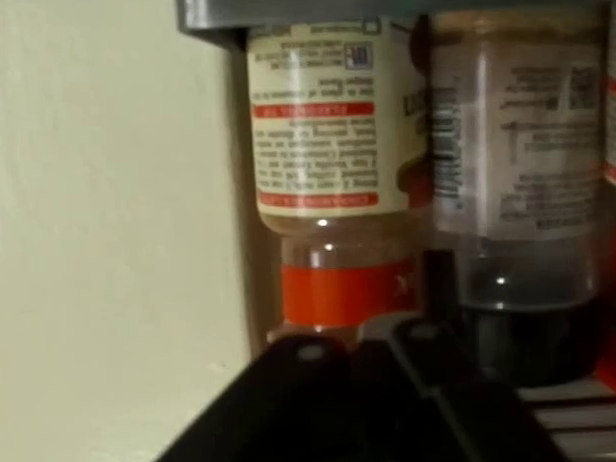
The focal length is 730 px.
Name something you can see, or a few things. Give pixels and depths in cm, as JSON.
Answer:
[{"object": "black-capped bottle", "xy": [520, 148], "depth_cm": 16.4}]

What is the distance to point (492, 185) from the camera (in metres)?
0.168

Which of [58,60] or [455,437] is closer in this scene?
[455,437]

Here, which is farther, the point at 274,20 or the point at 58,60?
the point at 58,60

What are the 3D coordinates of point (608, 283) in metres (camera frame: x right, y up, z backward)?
(0.076, -0.013, -0.176)

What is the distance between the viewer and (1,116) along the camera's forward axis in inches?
8.08

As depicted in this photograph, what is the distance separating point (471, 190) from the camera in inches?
6.76

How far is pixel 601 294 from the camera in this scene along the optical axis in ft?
0.578

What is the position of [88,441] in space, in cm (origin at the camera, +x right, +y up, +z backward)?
(-6.2, -6.1, -22.2)

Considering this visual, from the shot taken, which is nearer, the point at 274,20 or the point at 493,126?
the point at 274,20

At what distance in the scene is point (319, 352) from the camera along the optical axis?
117mm

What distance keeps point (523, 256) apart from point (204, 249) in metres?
0.086

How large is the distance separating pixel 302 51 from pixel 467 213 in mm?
55

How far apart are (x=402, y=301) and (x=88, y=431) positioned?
10.2 centimetres

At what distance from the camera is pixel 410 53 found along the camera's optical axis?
173mm

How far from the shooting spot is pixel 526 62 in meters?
0.159

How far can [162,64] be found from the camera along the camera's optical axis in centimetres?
19.6

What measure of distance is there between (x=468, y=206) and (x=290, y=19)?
0.066 metres
